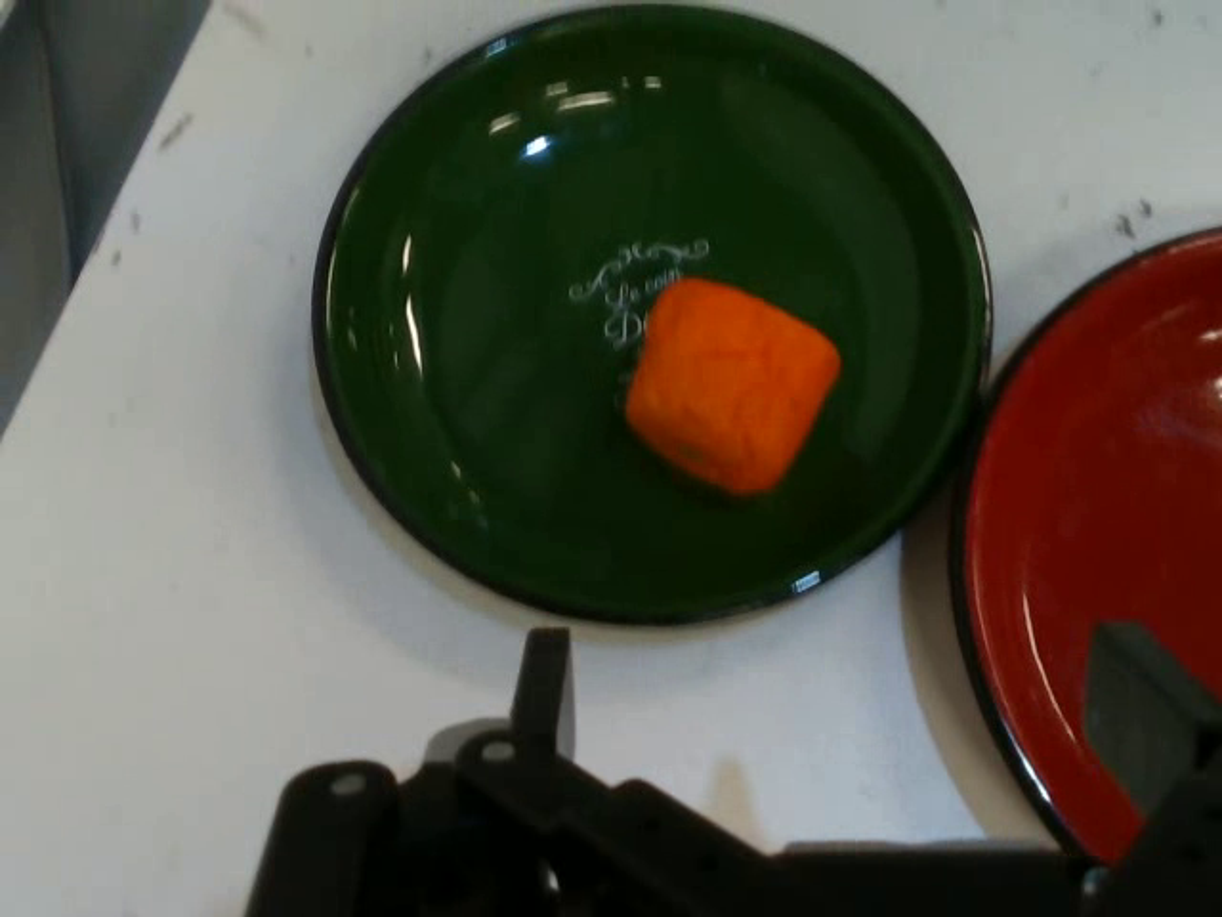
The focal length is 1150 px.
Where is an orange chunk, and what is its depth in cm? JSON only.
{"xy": [736, 377], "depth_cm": 34.6}
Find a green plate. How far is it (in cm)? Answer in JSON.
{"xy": [617, 151], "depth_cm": 43.1}
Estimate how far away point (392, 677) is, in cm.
37.2
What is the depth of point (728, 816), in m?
0.353
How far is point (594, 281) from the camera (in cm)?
41.7
